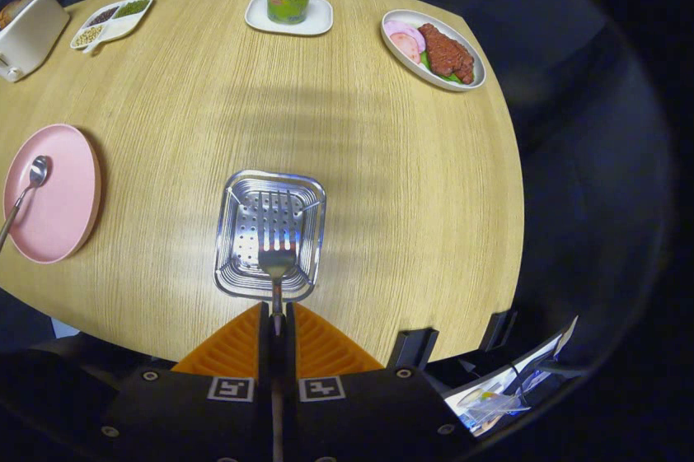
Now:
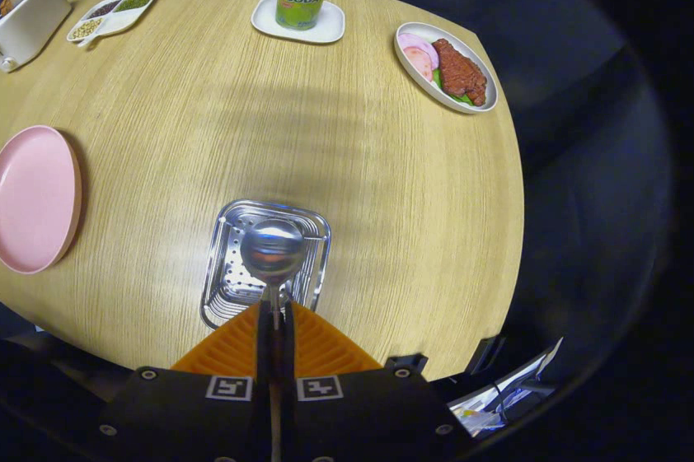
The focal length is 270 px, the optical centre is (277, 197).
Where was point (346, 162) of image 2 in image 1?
[343, 141]
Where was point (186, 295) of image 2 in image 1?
[201, 273]
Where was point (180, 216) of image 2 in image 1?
[192, 199]
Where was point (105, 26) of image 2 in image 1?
[107, 32]
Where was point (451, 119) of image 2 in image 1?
[441, 97]
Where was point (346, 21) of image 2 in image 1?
[334, 13]
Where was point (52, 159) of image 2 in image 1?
[68, 157]
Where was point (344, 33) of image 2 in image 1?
[332, 24]
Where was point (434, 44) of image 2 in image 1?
[420, 29]
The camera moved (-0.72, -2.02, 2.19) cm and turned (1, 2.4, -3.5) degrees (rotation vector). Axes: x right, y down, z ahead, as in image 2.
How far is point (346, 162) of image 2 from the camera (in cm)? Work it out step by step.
Match in image 1: (343, 141)
Lens distortion: too large to triangulate
Estimated depth ≈ 28.0 cm
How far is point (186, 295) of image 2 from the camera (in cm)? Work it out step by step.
Match in image 1: (201, 273)
Lens distortion: too large to triangulate
Estimated depth ≈ 24.6 cm
